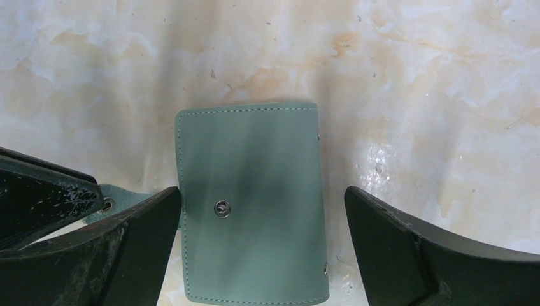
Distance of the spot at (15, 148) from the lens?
16.5 cm
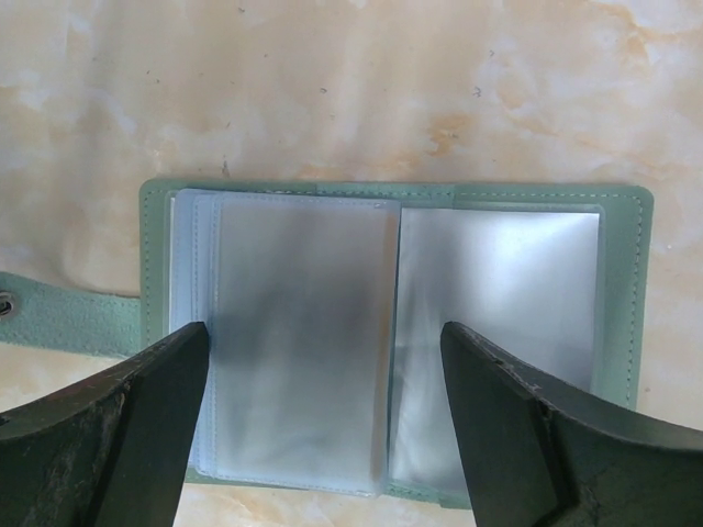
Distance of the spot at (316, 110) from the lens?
15.1 cm
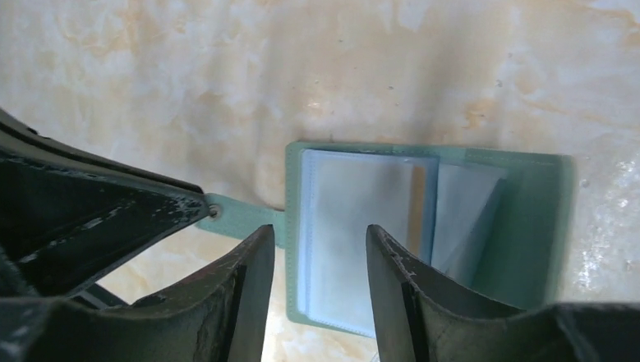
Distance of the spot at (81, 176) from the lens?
15.3 cm
